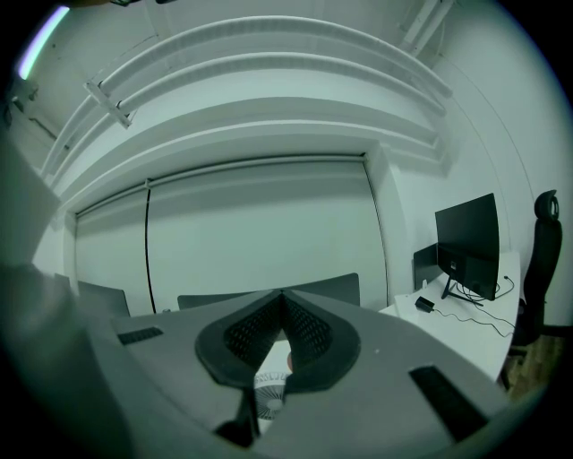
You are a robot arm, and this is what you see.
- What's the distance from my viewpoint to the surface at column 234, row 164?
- about 811 millimeters
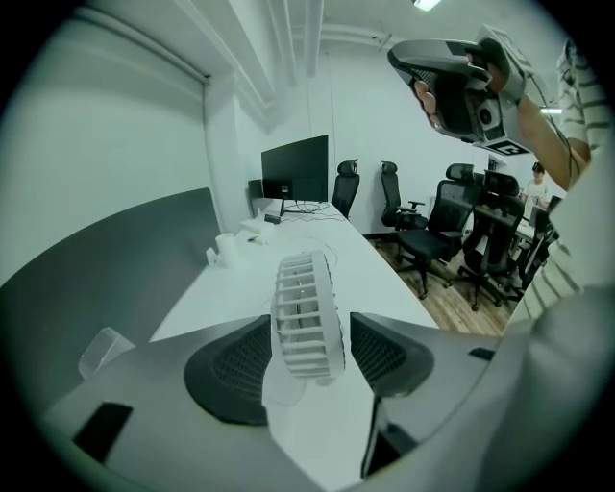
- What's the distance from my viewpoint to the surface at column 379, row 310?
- about 262 millimeters
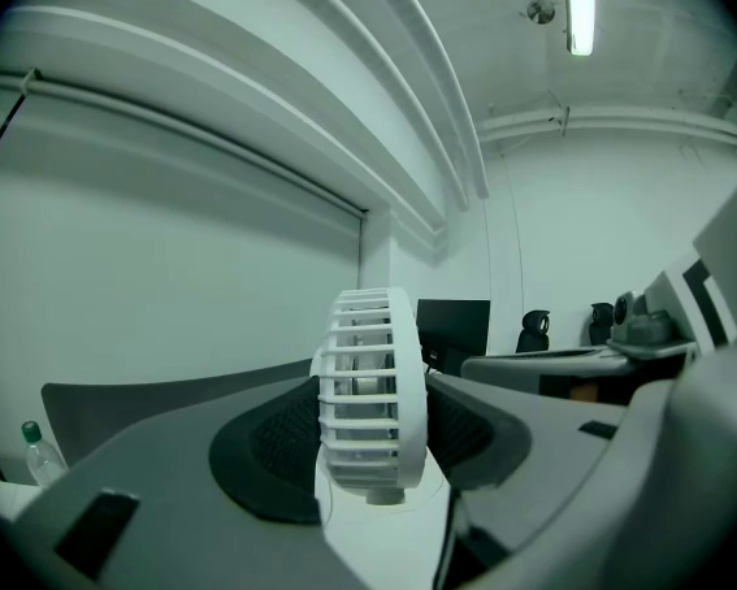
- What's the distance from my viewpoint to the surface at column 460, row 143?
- about 790 millimeters
